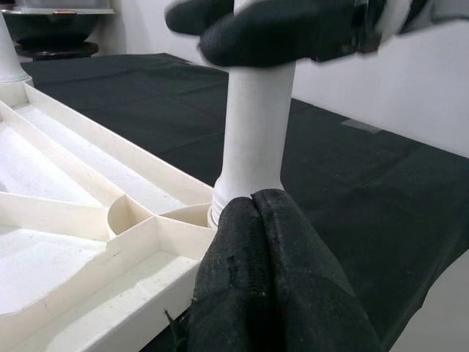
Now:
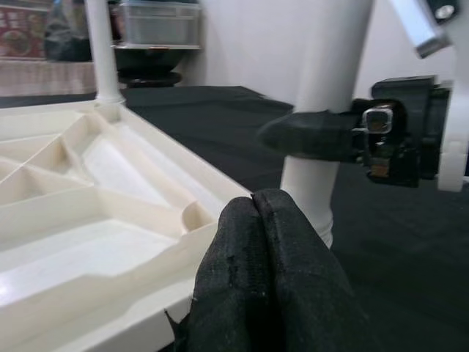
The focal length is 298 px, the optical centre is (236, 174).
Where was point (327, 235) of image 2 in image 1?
hidden
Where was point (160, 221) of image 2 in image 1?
[83, 224]
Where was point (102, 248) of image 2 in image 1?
[13, 267]
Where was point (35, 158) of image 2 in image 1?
out of view
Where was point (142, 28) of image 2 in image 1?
out of view
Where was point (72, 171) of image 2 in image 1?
out of view
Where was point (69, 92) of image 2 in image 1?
out of view
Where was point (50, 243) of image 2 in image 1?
out of view
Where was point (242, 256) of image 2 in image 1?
on the gripper
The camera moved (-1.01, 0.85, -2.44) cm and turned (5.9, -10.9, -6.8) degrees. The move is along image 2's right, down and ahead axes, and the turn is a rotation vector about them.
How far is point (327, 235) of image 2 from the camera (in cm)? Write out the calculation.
In image 1: hidden, so can't triangulate
Estimated depth ≈ 23.7 cm
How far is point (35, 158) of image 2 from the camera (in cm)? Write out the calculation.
In image 1: out of view, so can't triangulate
Estimated depth ≈ 33.2 cm
